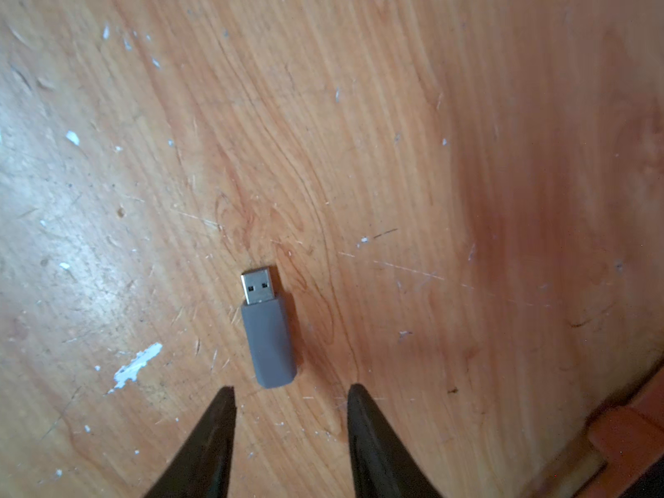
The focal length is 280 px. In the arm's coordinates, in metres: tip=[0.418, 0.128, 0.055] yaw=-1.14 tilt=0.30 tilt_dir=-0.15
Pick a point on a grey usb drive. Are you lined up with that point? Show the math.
Grey usb drive: pixel (269, 335)
Where the gripper would land: (282, 346)
Offset right in the image ≈ -0.006 m
Offset up in the image ≈ 0.005 m
Image right, in the arm's axes = (cos(yaw), sin(yaw)) = (cos(-1.14), sin(-1.14)) = (0.418, -0.909)
Image up, in the arm's axes = (-sin(yaw), cos(yaw)) = (0.909, 0.418)
Move = offset right × image right + offset up × image up = -0.006 × (0.418, -0.909) + 0.005 × (0.909, 0.418) = (0.002, 0.008) m
Goal = tip + move = (0.418, 0.128) + (0.002, 0.008) = (0.420, 0.136) m
Length of the move = √(0.002² + 0.008²) = 0.008 m
Lined up (within 0.02 m)? 0.008 < 0.02, so yes
